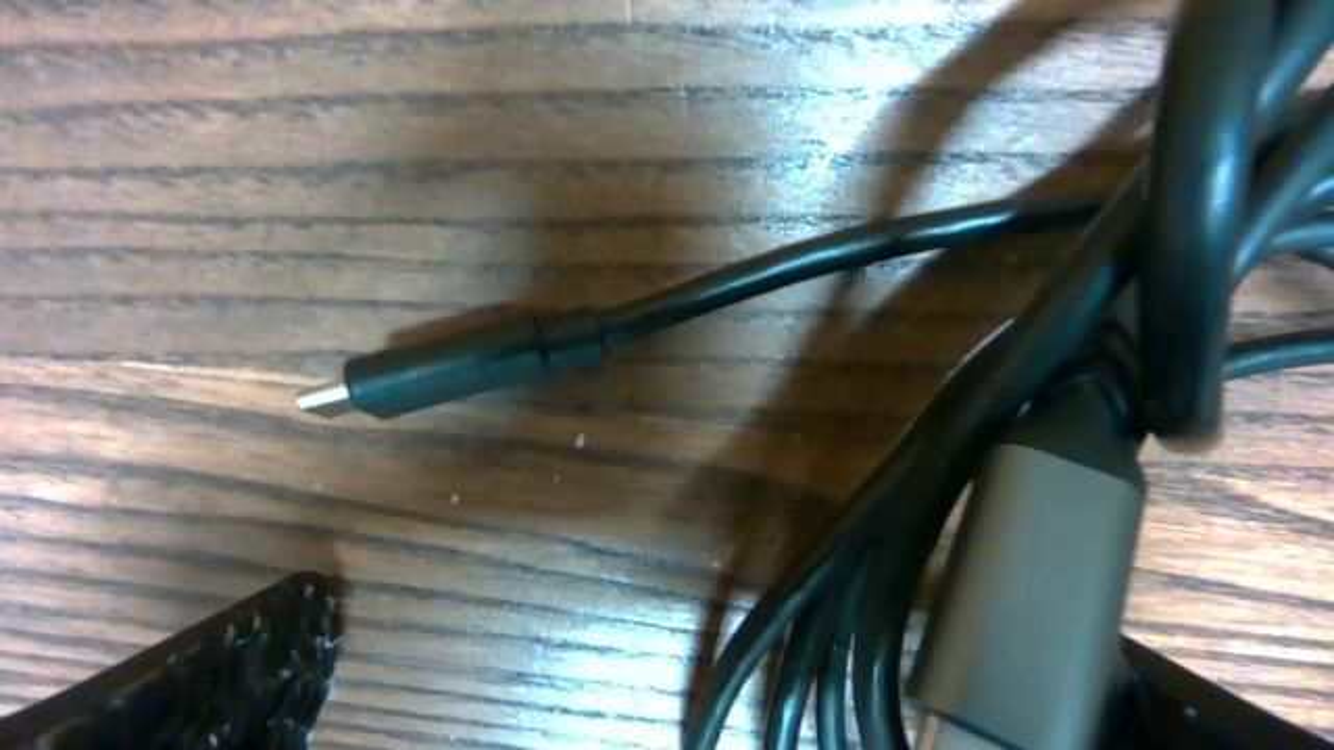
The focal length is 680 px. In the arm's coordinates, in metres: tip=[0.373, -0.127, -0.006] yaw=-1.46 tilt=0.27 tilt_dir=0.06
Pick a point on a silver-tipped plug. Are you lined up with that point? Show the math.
Silver-tipped plug: pixel (326, 398)
Where the gripper would land: (662, 604)
Offset right in the picture ~ -0.046 m
Offset up in the picture ~ 0.030 m
Picture right, in the arm's axes = (cos(yaw), sin(yaw)) = (cos(-1.46), sin(-1.46)) = (0.111, -0.994)
Picture up, in the arm's axes = (-sin(yaw), cos(yaw)) = (0.994, 0.111)
Move = offset right * picture right + offset up * picture up = -0.046 * (0.111, -0.994) + 0.030 * (0.994, 0.111) = (0.025, 0.049) m
Goal = tip + move = (0.373, -0.127) + (0.025, 0.049) = (0.398, -0.078) m
Distance to move = sqrt(0.025**2 + 0.049**2) = 0.055 m
Lined up (within 0.02 m)? 0.055 >= 0.02, so no
